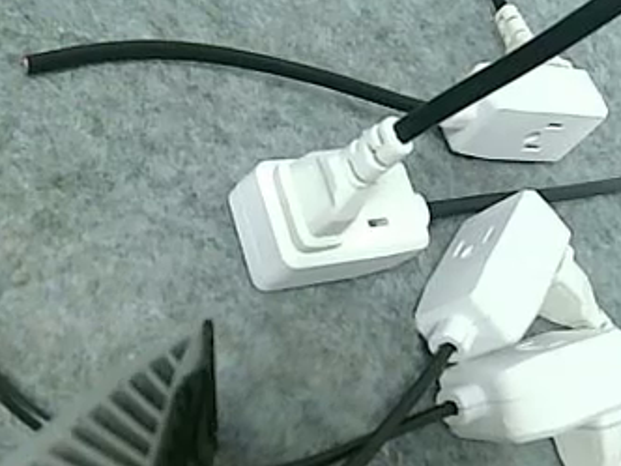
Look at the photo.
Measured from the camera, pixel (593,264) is 11 inches away.
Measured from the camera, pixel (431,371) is 8 inches away.
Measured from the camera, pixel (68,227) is 8 inches away.
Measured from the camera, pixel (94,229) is 8 inches away.
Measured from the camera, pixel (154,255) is 8 inches away.
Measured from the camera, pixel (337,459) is 8 inches away.
